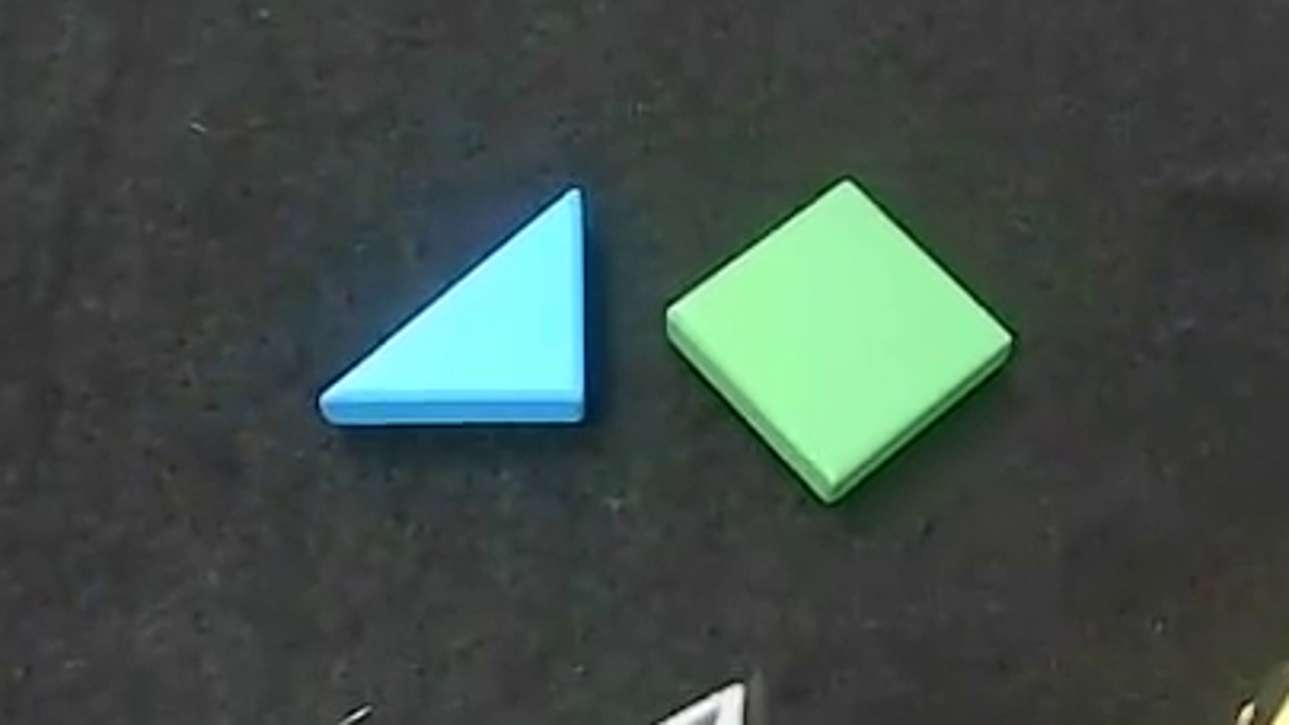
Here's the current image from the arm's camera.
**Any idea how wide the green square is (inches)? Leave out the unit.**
1.4

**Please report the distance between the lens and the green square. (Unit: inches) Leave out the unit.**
7.8

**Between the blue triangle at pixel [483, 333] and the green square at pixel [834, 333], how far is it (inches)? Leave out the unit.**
1.9

